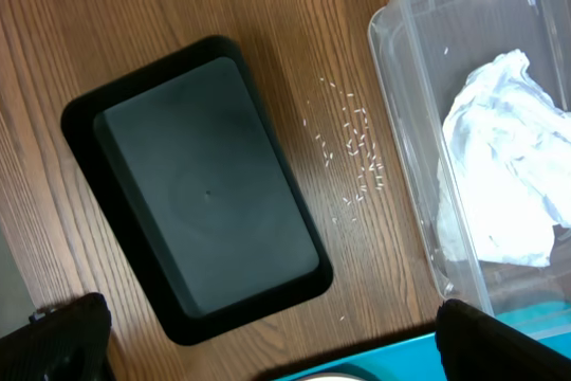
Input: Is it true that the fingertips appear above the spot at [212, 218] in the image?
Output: No.
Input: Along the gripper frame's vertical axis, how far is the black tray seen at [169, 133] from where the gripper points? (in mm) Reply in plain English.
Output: It's 33 millimetres down in the gripper's frame.
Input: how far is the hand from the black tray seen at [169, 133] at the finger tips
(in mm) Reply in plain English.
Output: About 304 millimetres straight-line.
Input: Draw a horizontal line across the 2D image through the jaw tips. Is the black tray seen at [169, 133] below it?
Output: No.
